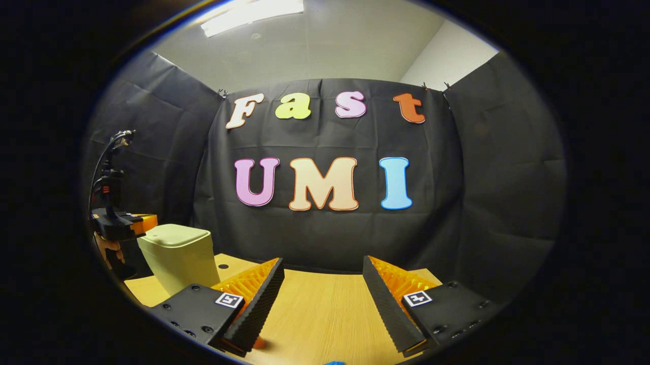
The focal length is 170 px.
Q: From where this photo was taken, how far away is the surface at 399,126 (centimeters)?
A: 81.3 centimeters.
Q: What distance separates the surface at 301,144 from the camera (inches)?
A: 34.4 inches.
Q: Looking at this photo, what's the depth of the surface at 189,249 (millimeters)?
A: 268 millimeters.
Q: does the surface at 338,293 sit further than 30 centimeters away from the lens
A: Yes.
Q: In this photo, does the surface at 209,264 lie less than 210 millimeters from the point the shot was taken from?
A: No.
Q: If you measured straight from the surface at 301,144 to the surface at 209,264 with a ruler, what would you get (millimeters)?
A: 785 millimeters.
